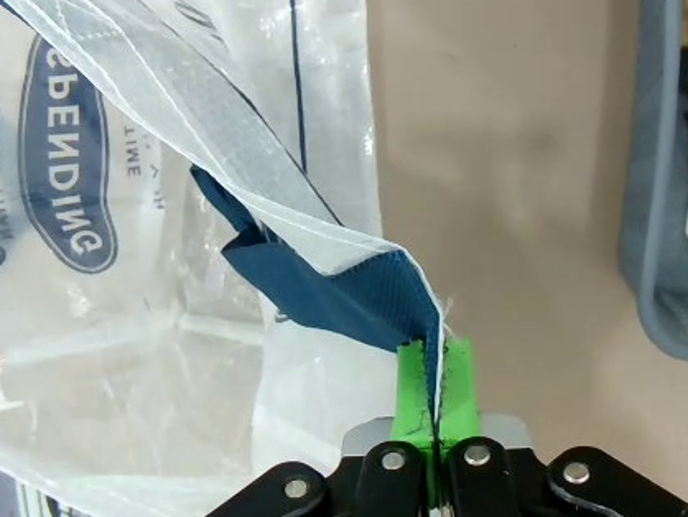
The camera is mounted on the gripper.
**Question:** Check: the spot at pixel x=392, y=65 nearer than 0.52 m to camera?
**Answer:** yes

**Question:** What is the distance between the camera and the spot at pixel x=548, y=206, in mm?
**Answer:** 339 mm

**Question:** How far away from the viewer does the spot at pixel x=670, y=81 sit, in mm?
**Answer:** 212 mm

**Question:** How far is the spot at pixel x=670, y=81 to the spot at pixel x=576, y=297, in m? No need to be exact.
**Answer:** 0.16 m

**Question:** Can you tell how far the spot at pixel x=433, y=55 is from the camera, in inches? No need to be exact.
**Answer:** 14 in

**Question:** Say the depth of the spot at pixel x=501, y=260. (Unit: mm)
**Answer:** 349 mm

